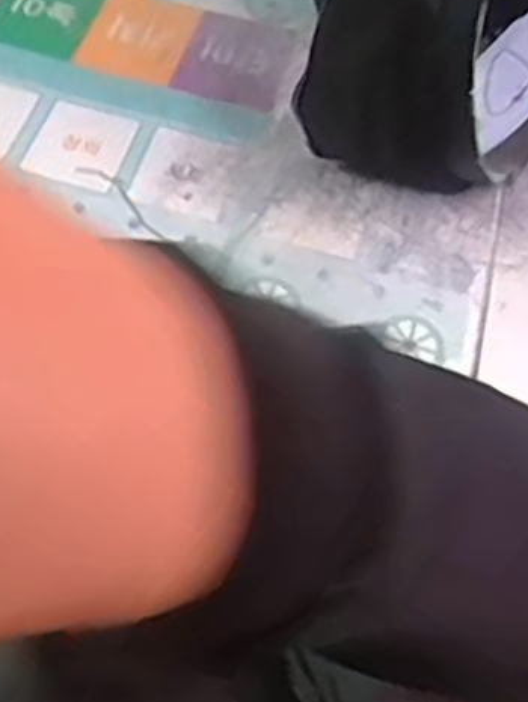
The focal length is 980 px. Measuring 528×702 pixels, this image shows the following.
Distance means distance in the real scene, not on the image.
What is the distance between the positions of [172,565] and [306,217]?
485 millimetres

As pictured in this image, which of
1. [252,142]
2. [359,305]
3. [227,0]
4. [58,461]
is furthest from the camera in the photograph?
[227,0]

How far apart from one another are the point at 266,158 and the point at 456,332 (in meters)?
0.168

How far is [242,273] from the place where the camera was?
58.9 cm

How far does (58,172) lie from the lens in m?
0.611

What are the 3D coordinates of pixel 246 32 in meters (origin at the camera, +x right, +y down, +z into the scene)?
(-0.012, -0.235, 0.704)

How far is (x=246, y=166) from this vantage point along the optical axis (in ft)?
2.073

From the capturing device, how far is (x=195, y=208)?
1.988 feet

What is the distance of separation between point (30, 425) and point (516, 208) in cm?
55.2

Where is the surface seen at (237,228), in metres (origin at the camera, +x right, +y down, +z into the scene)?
(-0.016, -0.076, 0.601)

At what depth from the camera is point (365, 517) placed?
178 mm

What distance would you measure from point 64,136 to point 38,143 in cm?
1.8

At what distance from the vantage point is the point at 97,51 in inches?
26.81

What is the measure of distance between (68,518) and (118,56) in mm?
598

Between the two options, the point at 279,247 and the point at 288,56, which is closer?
the point at 279,247

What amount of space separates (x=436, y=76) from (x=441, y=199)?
0.416 ft

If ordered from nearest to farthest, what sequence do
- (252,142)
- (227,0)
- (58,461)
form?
(58,461), (252,142), (227,0)

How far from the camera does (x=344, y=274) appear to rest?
589 mm

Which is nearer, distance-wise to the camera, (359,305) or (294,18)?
(359,305)

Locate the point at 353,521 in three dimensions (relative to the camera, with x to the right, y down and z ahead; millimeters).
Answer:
(16, 30, 176)

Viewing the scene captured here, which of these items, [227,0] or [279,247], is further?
[227,0]

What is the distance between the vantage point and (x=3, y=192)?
14.5 cm

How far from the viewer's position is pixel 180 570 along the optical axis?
148 millimetres
